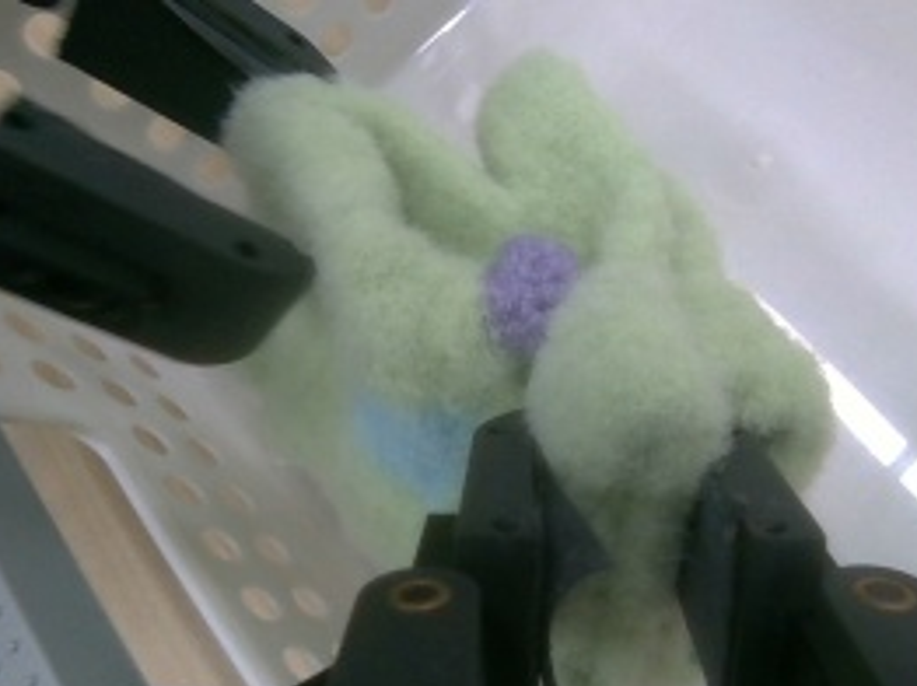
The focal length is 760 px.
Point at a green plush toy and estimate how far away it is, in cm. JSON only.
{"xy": [523, 288], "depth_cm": 9.6}
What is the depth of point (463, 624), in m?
0.063
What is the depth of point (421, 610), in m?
0.065
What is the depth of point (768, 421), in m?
0.095
